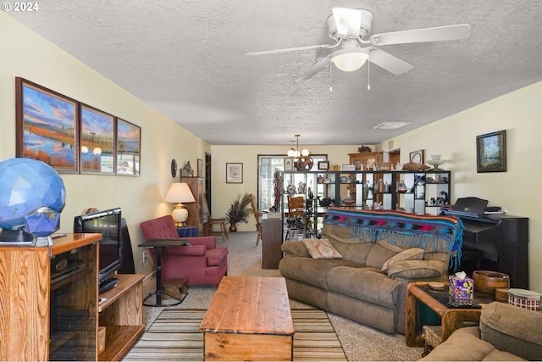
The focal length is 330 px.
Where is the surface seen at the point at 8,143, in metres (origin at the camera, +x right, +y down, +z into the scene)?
(-1.61, -0.23, 2.01)

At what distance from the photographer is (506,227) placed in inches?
136

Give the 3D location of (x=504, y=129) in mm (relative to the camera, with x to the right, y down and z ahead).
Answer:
(2678, -593, 3760)

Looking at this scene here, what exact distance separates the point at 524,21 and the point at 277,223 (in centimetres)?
351

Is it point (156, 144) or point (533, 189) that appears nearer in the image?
point (533, 189)

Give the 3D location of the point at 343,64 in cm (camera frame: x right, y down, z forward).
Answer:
(41, -66, 185)

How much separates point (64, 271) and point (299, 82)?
2.54m

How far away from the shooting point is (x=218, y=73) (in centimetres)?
300

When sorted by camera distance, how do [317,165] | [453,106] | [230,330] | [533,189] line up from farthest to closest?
[317,165], [453,106], [533,189], [230,330]

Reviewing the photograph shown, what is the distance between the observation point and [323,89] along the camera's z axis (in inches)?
141

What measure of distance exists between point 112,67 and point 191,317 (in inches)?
94.1

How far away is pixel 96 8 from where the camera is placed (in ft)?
6.17

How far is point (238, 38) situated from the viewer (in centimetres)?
228

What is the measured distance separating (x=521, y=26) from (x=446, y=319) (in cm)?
194

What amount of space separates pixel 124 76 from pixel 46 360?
2.44 meters

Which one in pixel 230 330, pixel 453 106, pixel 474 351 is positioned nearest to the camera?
pixel 474 351

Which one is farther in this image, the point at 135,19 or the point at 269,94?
the point at 269,94

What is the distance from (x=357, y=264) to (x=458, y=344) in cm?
189

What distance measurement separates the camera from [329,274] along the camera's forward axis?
3229 millimetres

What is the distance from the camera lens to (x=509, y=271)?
3.49m

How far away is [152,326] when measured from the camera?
2.90 meters

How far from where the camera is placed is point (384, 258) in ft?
11.1
